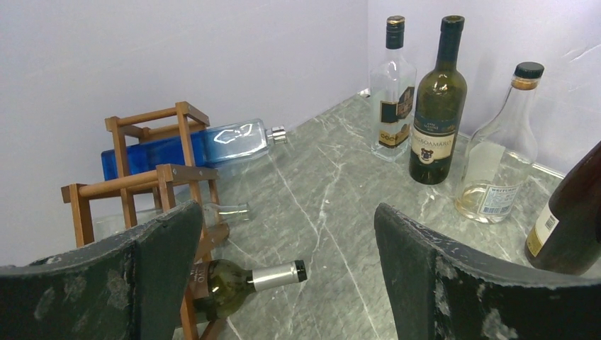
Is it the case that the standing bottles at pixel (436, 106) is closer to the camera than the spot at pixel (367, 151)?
yes
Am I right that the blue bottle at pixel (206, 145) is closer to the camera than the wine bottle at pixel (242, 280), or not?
no
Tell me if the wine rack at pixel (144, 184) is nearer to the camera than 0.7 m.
yes
